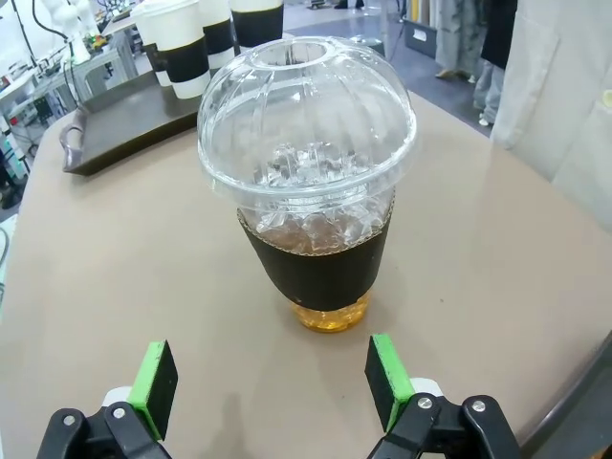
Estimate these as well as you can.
<question>So how far away from us is the spot at pixel 136,344 in this picture, in mm?</question>
<answer>238</answer>
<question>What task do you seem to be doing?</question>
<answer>I seem to be reaching out with my gripper to grasp a drink.</answer>
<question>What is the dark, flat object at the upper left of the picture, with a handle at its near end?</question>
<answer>It is a serving tray.</answer>
<question>For my depth test, please say which of the spot at pixel 28,352 and the iced coffee cup at 311,207 is the farther object.</question>
<answer>spot at pixel 28,352</answer>
<question>How far from the camera would you say the spot at pixel 108,232 is, in mm?</question>
<answer>326</answer>
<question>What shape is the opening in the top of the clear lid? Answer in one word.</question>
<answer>Round</answer>
